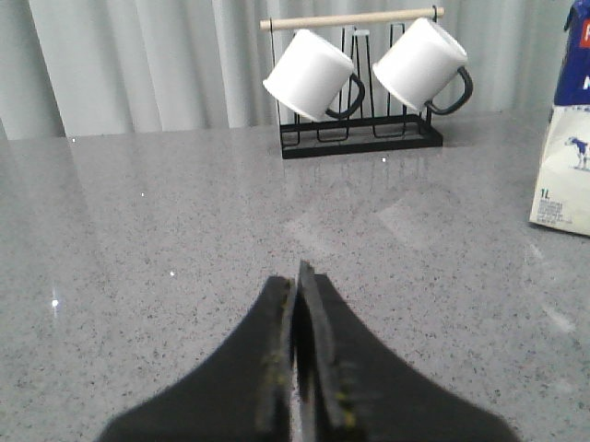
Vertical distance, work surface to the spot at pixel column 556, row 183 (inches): 2
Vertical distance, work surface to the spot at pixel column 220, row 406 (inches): 6
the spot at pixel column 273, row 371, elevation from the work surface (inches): 6
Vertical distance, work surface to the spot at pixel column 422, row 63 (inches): 5
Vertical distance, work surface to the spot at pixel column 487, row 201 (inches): 0
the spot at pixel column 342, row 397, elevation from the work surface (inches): 6
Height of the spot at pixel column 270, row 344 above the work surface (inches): 6
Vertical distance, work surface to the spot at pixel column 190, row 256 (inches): 0
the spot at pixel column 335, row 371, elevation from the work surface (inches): 6
